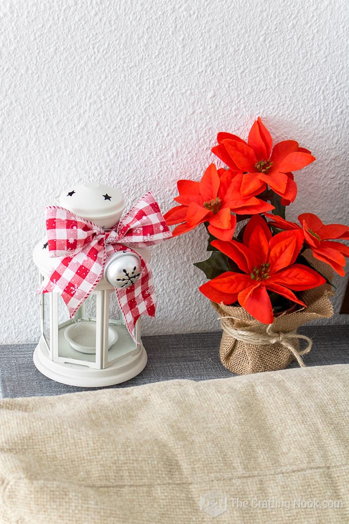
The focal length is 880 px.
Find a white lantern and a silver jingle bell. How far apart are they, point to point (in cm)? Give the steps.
White lantern: at (97, 314), depth ≈ 94.7 cm
Silver jingle bell: at (122, 269), depth ≈ 90.2 cm
Gap in the image plane ≈ 5.7 cm
Depth gap = 94.7 - 90.2 = 4.5 cm
Distance = √(gap in the image plane² + depth gap²) = √(5.7² + 4.5²) = 7.3 cm
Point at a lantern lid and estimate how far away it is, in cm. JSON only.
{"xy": [93, 202], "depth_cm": 91.9}
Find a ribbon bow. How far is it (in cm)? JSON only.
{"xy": [94, 251], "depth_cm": 90.7}
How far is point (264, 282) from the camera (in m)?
0.922
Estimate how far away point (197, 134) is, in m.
1.012
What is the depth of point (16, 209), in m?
1.001
